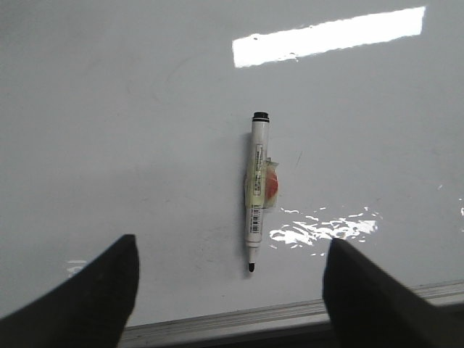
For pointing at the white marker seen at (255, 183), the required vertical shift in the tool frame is down.
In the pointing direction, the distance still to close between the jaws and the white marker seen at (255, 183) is 18.3 cm.
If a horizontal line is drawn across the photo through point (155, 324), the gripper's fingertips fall above it.
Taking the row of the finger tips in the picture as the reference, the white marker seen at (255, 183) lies above it.
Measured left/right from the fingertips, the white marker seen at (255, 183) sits 2.3 cm to the right.
